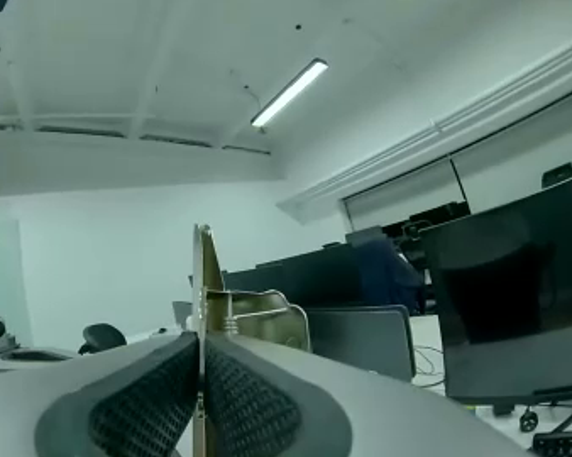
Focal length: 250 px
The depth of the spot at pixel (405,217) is three hundred eighty-three centimetres.
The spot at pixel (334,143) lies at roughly three hundred ninety-eight centimetres from the camera.
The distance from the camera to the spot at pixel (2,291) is one hundred fifty-one centimetres.
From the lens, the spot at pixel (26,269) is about one hundred seventy-four centimetres away.
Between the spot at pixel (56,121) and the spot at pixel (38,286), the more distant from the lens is the spot at pixel (56,121).
